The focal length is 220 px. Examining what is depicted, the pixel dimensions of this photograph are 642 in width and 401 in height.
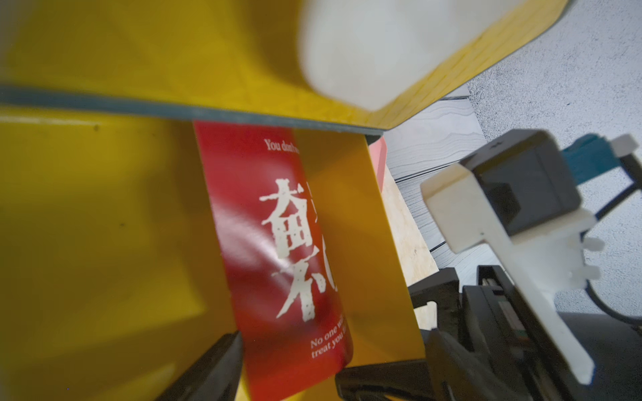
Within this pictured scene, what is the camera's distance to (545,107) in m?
0.440

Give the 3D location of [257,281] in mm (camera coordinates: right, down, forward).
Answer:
(-30, 28, 94)

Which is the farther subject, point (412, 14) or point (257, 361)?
point (257, 361)

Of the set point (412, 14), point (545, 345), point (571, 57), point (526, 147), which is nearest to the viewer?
point (412, 14)

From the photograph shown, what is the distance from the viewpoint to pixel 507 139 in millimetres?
83

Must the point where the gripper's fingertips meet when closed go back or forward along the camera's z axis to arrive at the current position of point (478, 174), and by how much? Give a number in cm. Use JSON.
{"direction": "back", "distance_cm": 1.7}

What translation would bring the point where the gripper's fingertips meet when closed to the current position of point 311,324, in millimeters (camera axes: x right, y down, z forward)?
(-8, -2, 8)

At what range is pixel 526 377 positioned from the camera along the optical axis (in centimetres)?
9.0

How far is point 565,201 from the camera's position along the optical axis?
74mm

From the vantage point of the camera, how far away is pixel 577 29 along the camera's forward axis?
1.255ft

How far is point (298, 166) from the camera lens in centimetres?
11.5

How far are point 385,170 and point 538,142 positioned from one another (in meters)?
0.486

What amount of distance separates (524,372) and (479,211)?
0.068m

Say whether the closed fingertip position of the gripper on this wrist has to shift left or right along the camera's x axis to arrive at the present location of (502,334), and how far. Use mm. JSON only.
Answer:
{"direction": "right", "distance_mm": 80}

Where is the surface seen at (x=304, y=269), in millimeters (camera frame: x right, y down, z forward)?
(-11, 26, 106)

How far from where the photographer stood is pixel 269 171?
10.2 centimetres

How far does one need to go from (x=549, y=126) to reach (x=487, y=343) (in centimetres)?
55.0

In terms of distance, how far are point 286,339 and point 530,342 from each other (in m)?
0.106

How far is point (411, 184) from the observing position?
611 millimetres

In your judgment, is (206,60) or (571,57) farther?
(571,57)

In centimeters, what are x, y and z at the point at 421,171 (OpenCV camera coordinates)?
(24.4, -9.8, 58.9)

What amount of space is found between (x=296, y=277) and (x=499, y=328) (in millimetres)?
99

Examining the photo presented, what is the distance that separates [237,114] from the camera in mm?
62

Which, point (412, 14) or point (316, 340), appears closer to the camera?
point (412, 14)

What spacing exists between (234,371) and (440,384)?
7.7 cm

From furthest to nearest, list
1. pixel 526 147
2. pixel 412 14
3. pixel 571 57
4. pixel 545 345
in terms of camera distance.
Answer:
1. pixel 571 57
2. pixel 545 345
3. pixel 526 147
4. pixel 412 14

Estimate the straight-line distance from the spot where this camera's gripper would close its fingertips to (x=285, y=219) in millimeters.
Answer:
52
